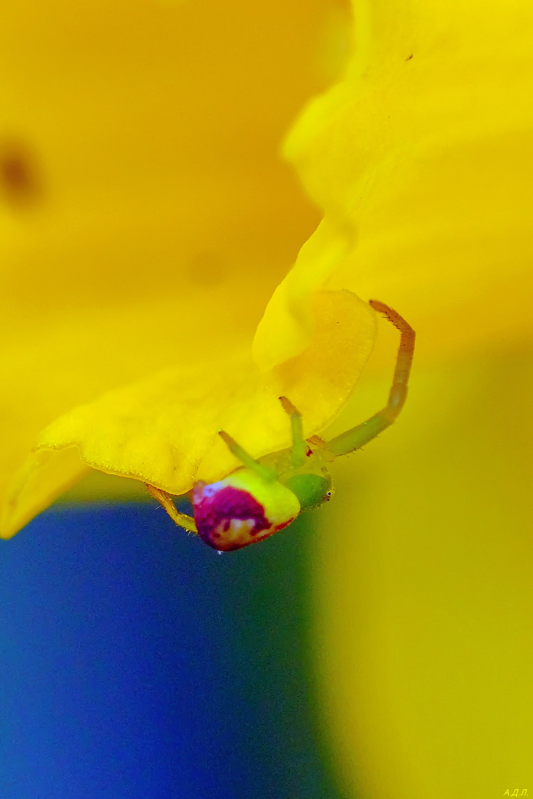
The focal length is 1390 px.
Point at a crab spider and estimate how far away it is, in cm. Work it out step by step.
Pixel: (284, 470)
Edges: (202, 537), (413, 350)
Span in the image = √((413 − 202)² + (537 − 350)²) = 282 px
Physical span ≈ 1.2 cm
Depth = focal length × physical span / span in the image = 1390 × 1.2 / 282 = 5.9 cm
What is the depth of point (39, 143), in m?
0.061
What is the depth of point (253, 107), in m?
0.062
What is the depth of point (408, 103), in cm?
4.8
